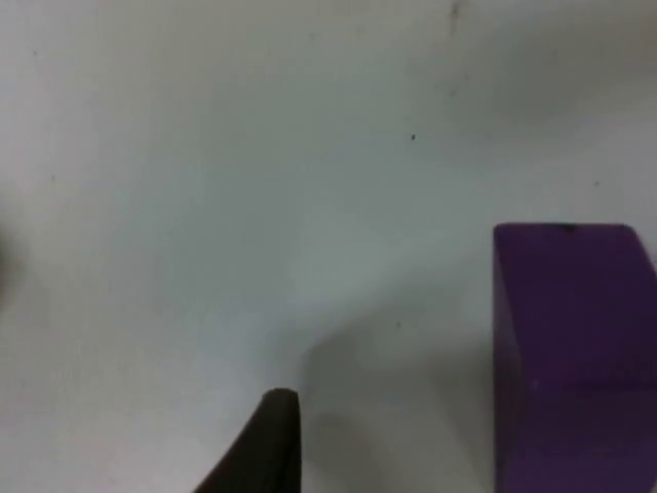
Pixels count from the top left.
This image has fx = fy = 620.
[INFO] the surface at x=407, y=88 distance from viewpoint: 13.4 cm
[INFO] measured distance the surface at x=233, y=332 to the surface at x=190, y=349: 1.0 cm
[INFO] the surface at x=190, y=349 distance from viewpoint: 13.0 cm
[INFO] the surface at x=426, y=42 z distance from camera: 13.5 cm
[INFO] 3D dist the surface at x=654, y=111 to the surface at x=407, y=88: 5.2 cm
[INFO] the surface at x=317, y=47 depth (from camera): 13.6 cm
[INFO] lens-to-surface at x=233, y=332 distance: 13.1 cm
